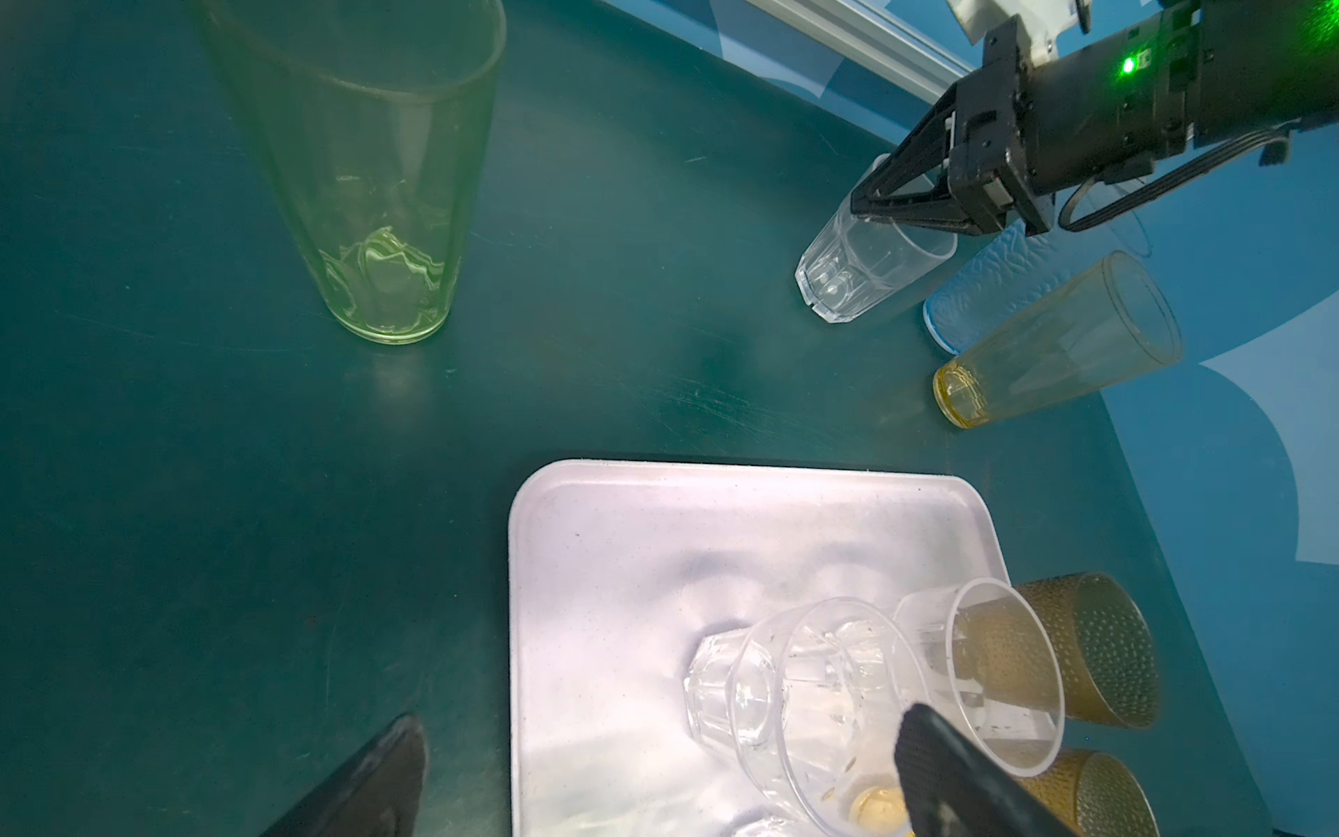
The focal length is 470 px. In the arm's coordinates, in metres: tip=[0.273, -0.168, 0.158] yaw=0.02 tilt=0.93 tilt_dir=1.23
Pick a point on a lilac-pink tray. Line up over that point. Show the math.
Lilac-pink tray: at (616, 545)
Spot straight below the gripper: (524, 677)
Gap right in the image ~ 0.042 m
Gap up in the image ~ 0.060 m
Image right, in the arm's axes = (cos(yaw), sin(yaw)) = (cos(0.02), sin(0.02)) = (1.000, 0.020)
Image up, in the arm's axes = (-sin(yaw), cos(yaw)) = (-0.020, 1.000)
Move = gap right * image right + gap up * image up = 0.042 * (1.000, 0.020) + 0.060 * (-0.020, 1.000) = (0.041, 0.061) m
Target = tip + move = (0.273, -0.168) + (0.041, 0.061) = (0.314, -0.107) m
Distance to move = sqrt(0.041**2 + 0.061**2) = 0.073 m
Already lined up (within 0.02 m)? 0.073 >= 0.02, so no
